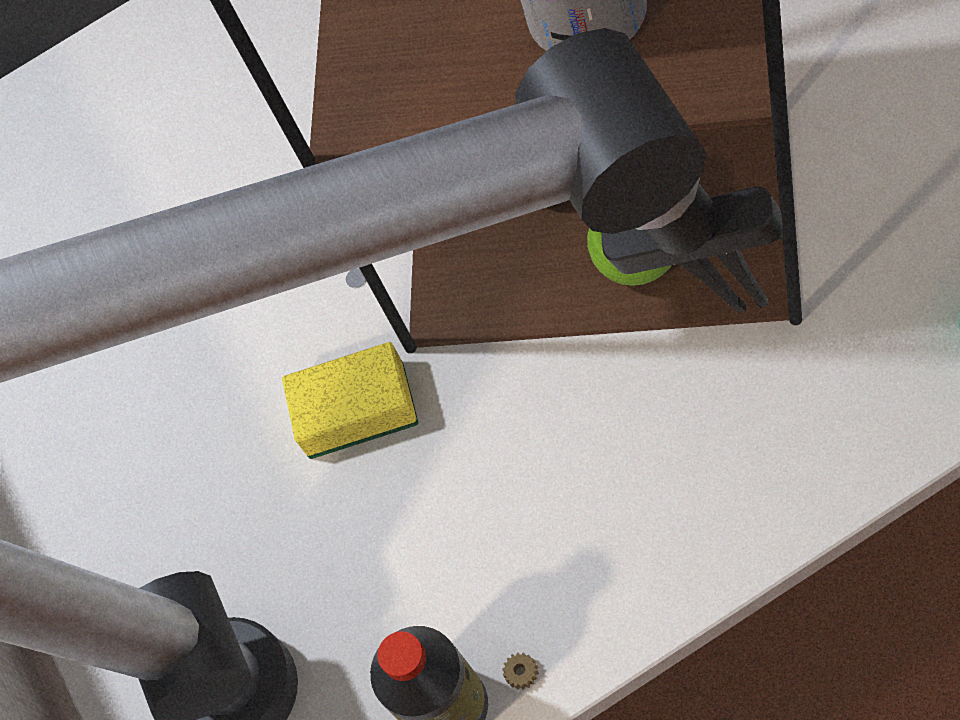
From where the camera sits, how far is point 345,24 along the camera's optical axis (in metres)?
1.146

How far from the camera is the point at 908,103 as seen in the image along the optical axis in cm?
135.6

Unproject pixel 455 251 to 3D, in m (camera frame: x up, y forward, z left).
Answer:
(0.090, 1.375, 0.020)

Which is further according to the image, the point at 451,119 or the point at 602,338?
the point at 602,338

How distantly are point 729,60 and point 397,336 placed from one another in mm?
385

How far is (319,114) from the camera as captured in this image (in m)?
1.117

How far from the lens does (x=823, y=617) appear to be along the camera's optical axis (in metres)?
2.015

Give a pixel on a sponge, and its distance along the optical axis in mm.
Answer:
(349, 400), 1298 mm

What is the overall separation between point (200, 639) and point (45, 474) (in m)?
0.318

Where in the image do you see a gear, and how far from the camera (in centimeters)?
(522, 678), 120.3 centimeters

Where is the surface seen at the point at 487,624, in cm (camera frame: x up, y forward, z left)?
(-19.7, 123.6, -0.6)

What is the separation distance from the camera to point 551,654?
121.6 centimetres

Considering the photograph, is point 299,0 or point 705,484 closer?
point 705,484

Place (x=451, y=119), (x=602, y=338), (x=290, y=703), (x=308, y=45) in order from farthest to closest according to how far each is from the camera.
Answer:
(x=308, y=45)
(x=602, y=338)
(x=290, y=703)
(x=451, y=119)

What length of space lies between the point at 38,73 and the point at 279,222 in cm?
86.1

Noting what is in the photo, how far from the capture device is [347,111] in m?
1.114

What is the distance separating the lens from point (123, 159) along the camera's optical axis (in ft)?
4.912

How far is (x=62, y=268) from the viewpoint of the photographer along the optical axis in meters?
0.764
